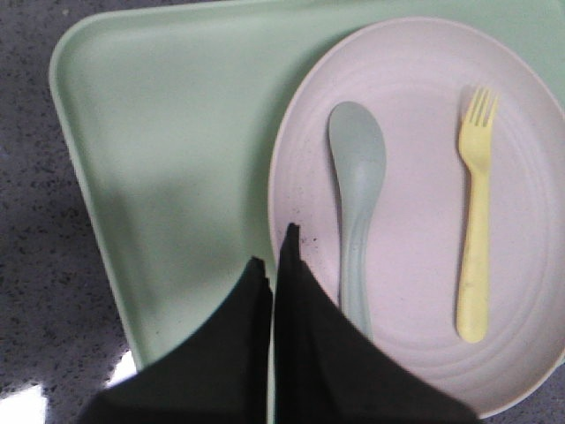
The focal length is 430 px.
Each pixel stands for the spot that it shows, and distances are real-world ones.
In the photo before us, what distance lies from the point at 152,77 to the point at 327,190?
0.11 m

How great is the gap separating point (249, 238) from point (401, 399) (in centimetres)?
17.0

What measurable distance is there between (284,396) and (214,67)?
0.18m

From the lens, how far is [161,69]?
22.1cm

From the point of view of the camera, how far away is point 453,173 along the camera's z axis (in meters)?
0.28

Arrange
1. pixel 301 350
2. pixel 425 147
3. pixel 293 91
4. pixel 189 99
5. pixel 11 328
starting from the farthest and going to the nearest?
pixel 425 147
pixel 293 91
pixel 189 99
pixel 11 328
pixel 301 350

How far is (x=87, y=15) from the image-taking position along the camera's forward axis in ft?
0.70

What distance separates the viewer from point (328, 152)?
238mm

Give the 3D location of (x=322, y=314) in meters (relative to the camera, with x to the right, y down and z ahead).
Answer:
(0.008, 0.025, 0.089)

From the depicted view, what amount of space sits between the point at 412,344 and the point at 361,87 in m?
0.15

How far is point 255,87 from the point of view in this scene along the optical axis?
0.24m

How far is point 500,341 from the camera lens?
26.8cm

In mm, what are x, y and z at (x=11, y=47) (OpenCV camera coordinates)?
(-124, -66, 199)

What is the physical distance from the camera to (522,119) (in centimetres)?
29.1

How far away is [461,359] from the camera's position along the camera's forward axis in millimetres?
259

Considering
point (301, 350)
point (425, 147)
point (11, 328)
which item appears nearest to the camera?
point (301, 350)

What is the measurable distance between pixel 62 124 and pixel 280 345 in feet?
0.48

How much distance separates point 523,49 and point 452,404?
33.3cm

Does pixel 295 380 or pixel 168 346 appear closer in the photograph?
pixel 295 380

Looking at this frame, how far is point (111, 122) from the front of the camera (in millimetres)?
209

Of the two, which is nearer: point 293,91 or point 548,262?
point 293,91

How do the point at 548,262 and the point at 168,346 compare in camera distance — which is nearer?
the point at 168,346

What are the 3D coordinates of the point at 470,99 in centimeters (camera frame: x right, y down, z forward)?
(12.3, -6.1, 28.6)
